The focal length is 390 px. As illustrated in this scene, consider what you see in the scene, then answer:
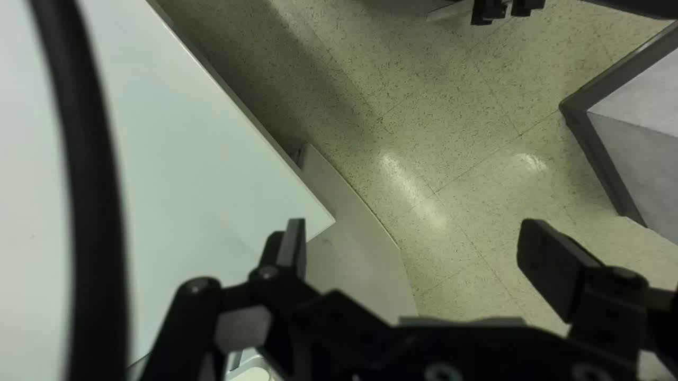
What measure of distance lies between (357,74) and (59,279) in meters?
0.867

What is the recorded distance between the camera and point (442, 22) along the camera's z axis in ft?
3.488

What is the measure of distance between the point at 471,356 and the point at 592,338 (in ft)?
0.085

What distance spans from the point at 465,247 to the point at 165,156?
112.9 centimetres

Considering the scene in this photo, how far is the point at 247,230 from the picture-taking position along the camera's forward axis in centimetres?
46.8

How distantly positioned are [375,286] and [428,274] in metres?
0.598

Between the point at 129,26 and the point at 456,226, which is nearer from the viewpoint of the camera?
the point at 129,26

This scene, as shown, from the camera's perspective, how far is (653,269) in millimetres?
1370

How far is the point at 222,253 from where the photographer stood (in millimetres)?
480

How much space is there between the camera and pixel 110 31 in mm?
364

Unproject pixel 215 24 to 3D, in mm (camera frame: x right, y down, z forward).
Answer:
(-341, -459, 1064)

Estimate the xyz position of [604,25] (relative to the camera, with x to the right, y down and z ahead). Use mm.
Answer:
(725, -458, 1068)

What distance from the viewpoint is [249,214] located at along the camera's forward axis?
0.457 m

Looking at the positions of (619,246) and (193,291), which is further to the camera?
(619,246)

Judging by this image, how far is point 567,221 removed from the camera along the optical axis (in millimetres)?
1301

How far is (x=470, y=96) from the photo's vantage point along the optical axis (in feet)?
3.737

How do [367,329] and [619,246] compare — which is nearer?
[367,329]

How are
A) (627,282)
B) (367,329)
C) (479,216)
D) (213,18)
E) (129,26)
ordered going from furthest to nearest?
(479,216) → (213,18) → (129,26) → (627,282) → (367,329)

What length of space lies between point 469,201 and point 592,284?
1.209 meters

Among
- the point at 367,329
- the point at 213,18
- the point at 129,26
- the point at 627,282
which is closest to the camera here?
the point at 367,329

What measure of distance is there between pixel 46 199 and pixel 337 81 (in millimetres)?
825

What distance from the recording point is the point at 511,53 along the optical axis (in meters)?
1.094

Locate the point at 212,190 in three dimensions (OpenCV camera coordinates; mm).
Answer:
(-146, -2, 442)
